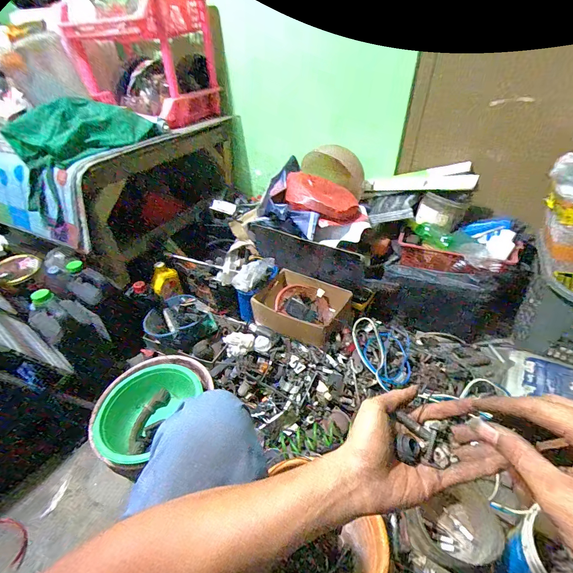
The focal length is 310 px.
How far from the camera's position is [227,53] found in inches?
48.01

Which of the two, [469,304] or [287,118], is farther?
[287,118]

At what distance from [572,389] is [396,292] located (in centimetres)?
50.4

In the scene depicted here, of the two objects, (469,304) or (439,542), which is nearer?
(439,542)

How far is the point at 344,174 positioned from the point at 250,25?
0.68 metres

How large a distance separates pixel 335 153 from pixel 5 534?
132.9 centimetres

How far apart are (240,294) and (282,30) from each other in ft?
3.36

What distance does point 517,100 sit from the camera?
96.8 cm

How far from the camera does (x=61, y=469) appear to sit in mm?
767

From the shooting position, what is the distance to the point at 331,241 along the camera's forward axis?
3.296 ft

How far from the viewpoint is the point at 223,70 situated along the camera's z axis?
1.24 m

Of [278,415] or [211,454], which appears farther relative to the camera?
[278,415]

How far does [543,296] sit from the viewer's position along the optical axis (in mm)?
871

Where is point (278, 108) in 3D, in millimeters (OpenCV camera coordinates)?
(-38, -748, 1366)

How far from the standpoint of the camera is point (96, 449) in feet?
2.43

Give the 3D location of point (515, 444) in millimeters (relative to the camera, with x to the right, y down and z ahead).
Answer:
(167, 116, 229)

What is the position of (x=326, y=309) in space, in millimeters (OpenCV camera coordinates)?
(132, 82, 1063)

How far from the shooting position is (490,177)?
3.549 feet

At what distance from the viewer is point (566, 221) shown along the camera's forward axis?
78.7 cm

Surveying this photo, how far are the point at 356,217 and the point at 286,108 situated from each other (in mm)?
689

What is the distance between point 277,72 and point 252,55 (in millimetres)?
114

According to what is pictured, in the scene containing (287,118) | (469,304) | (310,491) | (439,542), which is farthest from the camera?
(287,118)

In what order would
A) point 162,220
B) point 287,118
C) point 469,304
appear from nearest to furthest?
point 469,304, point 162,220, point 287,118
